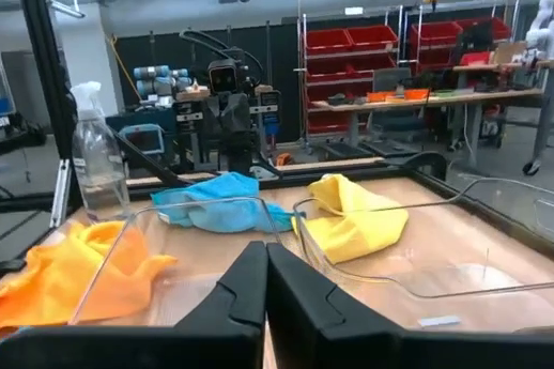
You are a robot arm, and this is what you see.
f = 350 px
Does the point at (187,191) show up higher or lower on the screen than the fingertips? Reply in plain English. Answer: In the image, the point at (187,191) appears higher than the fingertips.
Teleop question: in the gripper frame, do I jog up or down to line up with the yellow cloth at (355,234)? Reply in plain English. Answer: For pointing at the yellow cloth at (355,234), the required vertical shift in the gripper's frame is down.
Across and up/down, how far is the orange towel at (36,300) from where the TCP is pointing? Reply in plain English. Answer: To center the orange towel at (36,300) on the tool axis, the gripper moves 23.8 cm to the left and 19.5 cm down.
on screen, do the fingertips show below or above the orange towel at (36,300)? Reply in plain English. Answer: The fingertips appear above the orange towel at (36,300) in the image.
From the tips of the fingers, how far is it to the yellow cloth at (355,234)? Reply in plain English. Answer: The Euclidean distance from the gripper fingertips to the yellow cloth at (355,234) is 35.8 cm.
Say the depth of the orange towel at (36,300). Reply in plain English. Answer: The z-distance from the camera to the orange towel at (36,300) is 39.3 cm.
